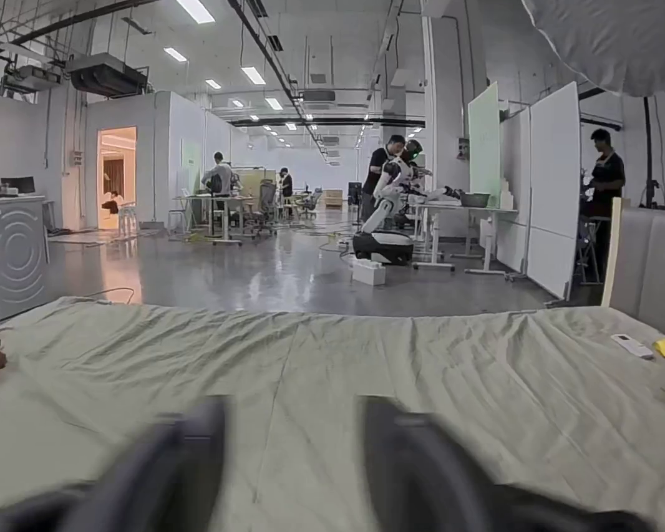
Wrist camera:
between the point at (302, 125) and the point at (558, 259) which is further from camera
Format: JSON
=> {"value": "point at (302, 125)"}
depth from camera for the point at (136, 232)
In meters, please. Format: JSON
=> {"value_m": 6.21}
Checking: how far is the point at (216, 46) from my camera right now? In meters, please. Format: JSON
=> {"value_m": 6.45}
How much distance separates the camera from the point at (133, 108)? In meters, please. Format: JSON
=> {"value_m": 6.16}
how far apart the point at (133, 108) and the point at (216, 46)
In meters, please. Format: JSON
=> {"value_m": 2.27}
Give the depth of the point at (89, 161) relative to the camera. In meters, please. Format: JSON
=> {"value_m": 6.16}
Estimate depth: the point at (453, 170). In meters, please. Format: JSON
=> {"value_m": 5.54}
